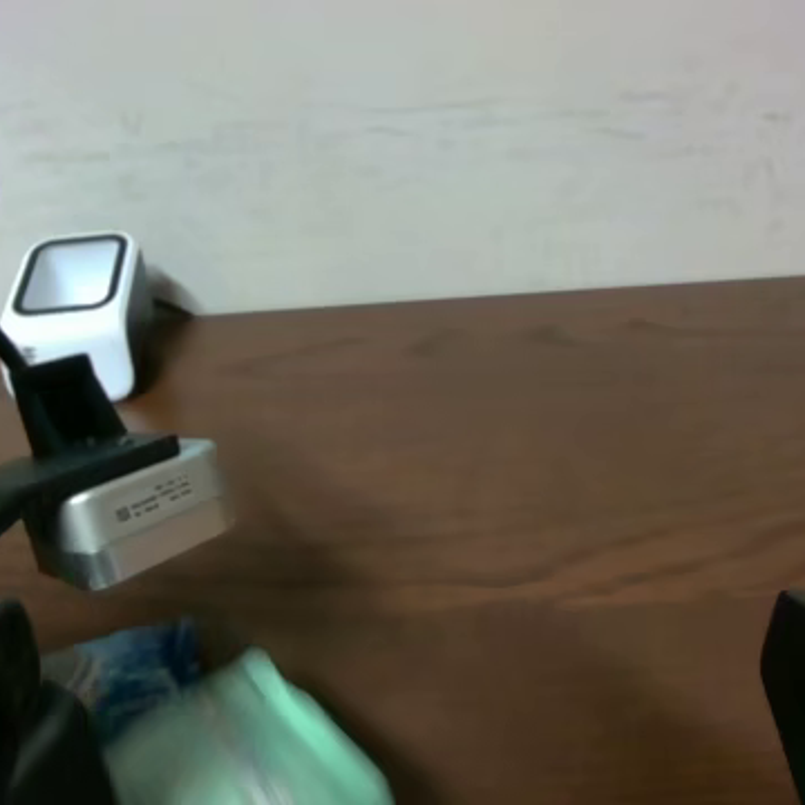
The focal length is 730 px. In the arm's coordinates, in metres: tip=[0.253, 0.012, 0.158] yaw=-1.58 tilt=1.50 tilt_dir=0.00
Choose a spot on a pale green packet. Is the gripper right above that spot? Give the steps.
Pale green packet: at (240, 745)
Where the gripper would land: below the image
Gap right in the image ≈ -0.065 m
Gap up in the image ≈ 0.089 m
Image right, in the arm's axes = (cos(yaw), sin(yaw)) = (cos(-1.58), sin(-1.58)) = (-0.009, -1.000)
Image up, in the arm's axes = (-sin(yaw), cos(yaw)) = (1.000, -0.009)
Move = gap right × image right + gap up × image up = -0.065 × (-0.009, -1.000) + 0.089 × (1.000, -0.009) = (0.090, 0.064) m
New position = tip + move = (0.253, 0.012) + (0.090, 0.064) = (0.343, 0.076) m
Distance to move = √(0.090² + 0.064²) = 0.110 m
Lined up (within 0.02 m)? 0.110 ≥ 0.02, so no
